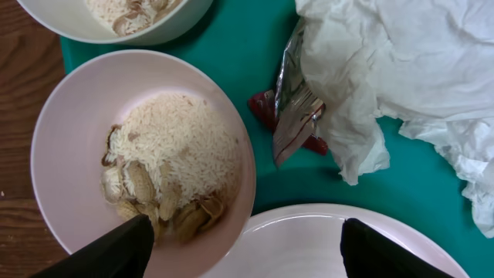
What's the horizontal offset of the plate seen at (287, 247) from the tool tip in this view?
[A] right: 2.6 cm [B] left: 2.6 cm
A
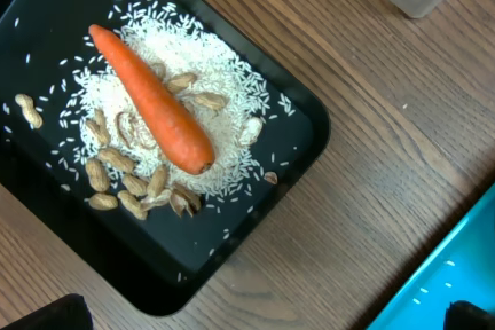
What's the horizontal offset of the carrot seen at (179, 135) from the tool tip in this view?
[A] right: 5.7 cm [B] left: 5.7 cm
B
